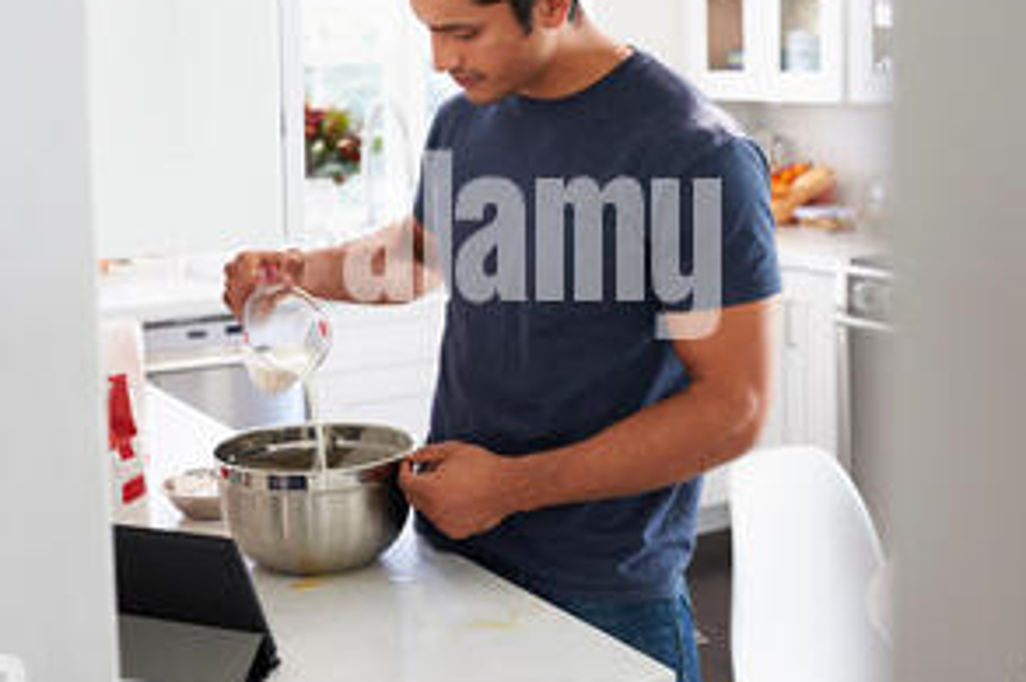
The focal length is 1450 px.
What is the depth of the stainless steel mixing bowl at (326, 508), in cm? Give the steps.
Edges: (220, 503), (407, 503)
Physical span ≈ 20.1 cm
Apparent span = 407 - 220 = 187 px
Depth = focal length * physical span / apparent span = 1450 * 20.1 / 187 = 155.9 cm
